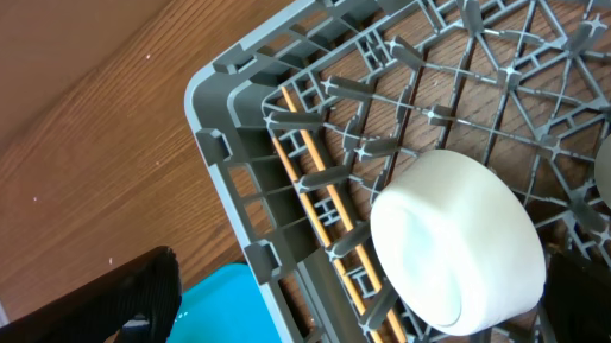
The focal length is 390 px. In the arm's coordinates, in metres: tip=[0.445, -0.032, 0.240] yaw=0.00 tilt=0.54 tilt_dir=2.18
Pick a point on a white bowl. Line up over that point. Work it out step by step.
White bowl: at (455, 240)
Where the gripper would land: (437, 191)
Gap right in the image: about 0.012 m
Gap up in the image: about -0.023 m
Image right, in the arm's axes = (cos(yaw), sin(yaw)) = (cos(0.00), sin(0.00)) = (1.000, 0.000)
Image up, in the arm's axes = (-sin(yaw), cos(yaw)) = (0.000, 1.000)
Move = gap right * image right + gap up * image up = 0.012 * (1.000, 0.000) + (-0.023) * (0.000, 1.000) = (0.012, -0.023) m
Target = tip + move = (0.445, -0.032) + (0.012, -0.023) = (0.457, -0.055) m
Length of the move = sqrt(0.012^2 + (-0.023)^2) = 0.026 m
Lined up before the move (within 0.02 m)? 0.026 >= 0.02, so no
